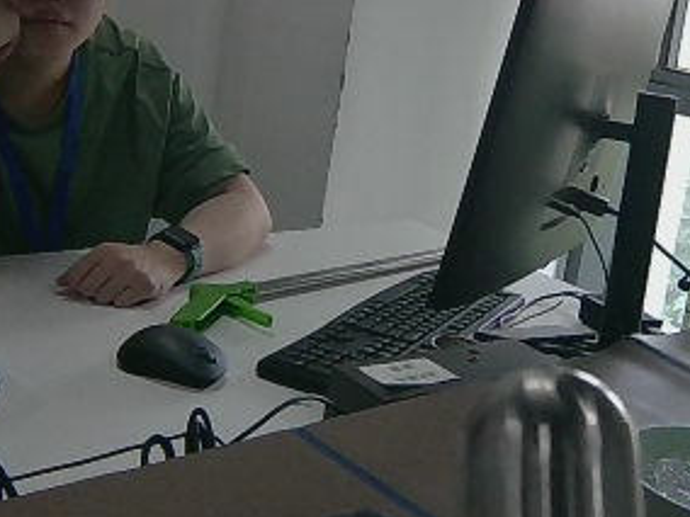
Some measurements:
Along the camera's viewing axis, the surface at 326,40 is 2333 mm out.
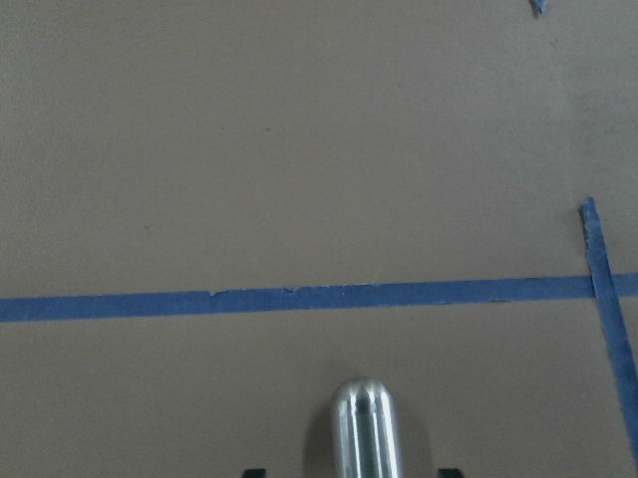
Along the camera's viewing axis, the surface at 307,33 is 237 mm out.
